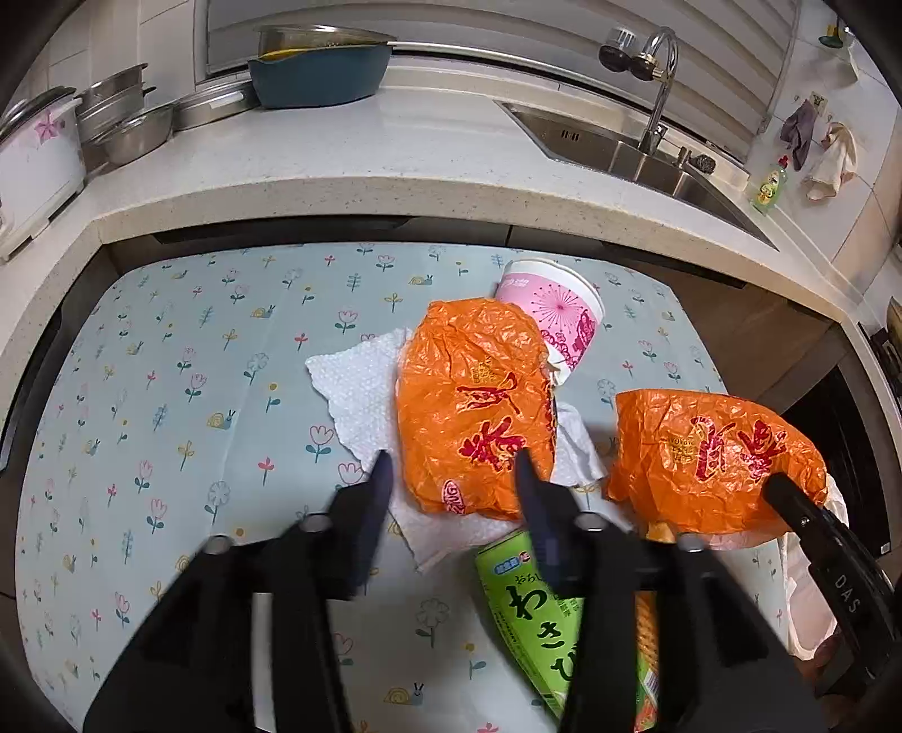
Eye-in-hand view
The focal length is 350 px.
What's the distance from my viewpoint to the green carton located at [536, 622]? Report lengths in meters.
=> 0.121 m
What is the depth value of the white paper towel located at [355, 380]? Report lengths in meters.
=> 0.215 m
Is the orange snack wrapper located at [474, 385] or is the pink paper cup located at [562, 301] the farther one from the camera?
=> the pink paper cup
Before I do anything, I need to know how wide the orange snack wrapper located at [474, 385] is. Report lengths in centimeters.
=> 8.0 cm
